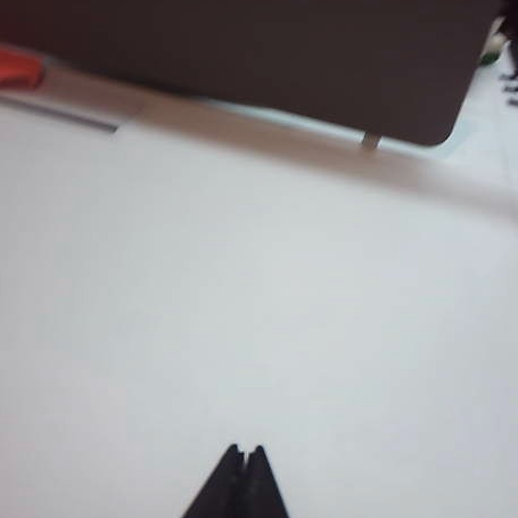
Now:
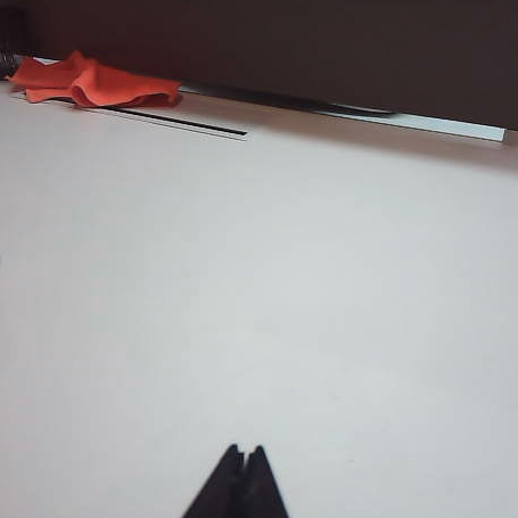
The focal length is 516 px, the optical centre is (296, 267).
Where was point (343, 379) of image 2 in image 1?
[200, 429]
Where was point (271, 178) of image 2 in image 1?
[143, 194]
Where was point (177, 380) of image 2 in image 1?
[55, 445]
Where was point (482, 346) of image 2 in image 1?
[315, 385]
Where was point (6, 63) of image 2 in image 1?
out of view
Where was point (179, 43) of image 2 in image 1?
[38, 16]
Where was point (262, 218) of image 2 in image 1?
[133, 248]
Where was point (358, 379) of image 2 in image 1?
[213, 428]
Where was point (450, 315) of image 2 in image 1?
[293, 355]
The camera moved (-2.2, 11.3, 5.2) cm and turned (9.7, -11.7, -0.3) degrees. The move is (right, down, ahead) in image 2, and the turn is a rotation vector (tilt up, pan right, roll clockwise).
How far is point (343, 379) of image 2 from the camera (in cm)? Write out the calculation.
Match in image 1: (200, 429)
Lens distortion: small
Without the rotation = (200, 429) rotated by (-9.7, 11.7, 0.3) degrees = (303, 527)
Shift in y = 527 - 379 = 148 px
Pixels from centre = 527 - 267 = 260 px
Depth = (focal length · move down - pixels from centre · move ahead) / shift = (516 · 11.3 - 260 · 5.2) / 148 = (5830.8 - 1352) / 148 = 4478.8 / 148 = 30.3 cm
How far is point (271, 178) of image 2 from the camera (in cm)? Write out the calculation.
Match in image 1: (143, 194)
Lens distortion: small
Without the rotation = (143, 194) rotated by (-9.7, 11.7, 0.3) degrees = (254, 283)
Shift in y = 283 - 178 = 105 px
Pixels from centre = 283 - 267 = 16 px
Depth = (focal length · move down - pixels from centre · move ahead) / shift = (516 · 11.3 - 16 · 5.2) / 105 = (5830.8 - 83.2) / 105 = 5747.6 / 105 = 54.7 cm
